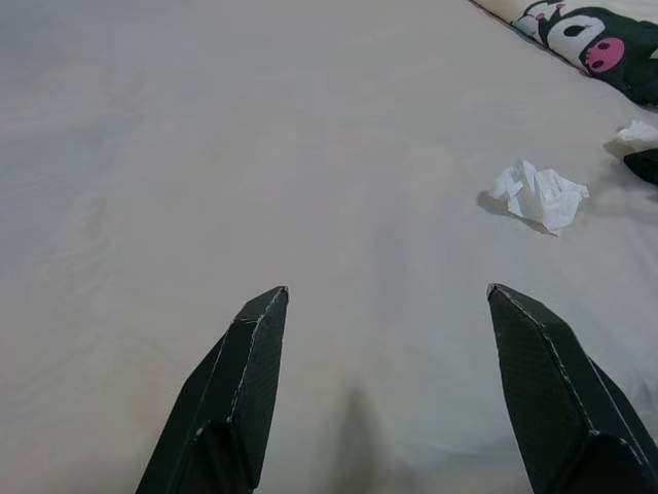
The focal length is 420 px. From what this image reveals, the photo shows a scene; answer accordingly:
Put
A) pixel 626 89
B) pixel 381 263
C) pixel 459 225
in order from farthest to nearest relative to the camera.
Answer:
pixel 626 89 > pixel 459 225 > pixel 381 263

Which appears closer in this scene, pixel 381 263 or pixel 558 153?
pixel 381 263

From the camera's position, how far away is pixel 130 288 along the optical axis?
0.192m

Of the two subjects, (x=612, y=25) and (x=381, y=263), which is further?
(x=612, y=25)

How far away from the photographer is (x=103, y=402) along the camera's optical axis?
0.498 ft

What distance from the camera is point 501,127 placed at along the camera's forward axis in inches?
14.91

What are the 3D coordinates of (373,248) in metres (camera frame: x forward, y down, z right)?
(0.234, 0.002, 0.022)

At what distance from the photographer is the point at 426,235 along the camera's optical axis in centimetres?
24.9

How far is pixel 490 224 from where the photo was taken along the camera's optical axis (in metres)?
0.268

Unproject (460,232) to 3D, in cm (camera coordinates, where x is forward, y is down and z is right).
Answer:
(25.6, -0.8, 7.8)

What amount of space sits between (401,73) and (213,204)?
11.32 inches

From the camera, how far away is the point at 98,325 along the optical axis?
176mm

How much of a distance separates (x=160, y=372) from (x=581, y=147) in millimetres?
380

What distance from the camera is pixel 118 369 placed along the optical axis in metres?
0.162

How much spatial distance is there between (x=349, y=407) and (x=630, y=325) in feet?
0.548

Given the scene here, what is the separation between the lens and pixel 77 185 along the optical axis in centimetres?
24.0

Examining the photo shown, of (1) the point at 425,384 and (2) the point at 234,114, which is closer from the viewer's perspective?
(1) the point at 425,384

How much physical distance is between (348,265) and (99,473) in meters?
0.138

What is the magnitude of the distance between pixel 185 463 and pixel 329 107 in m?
0.333

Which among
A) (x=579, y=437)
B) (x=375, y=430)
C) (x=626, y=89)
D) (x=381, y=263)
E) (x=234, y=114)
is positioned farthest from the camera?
(x=626, y=89)

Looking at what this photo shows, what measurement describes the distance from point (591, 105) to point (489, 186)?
242mm

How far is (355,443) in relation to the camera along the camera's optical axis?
160 millimetres

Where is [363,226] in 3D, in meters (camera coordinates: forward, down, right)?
(0.247, -0.011, 0.017)
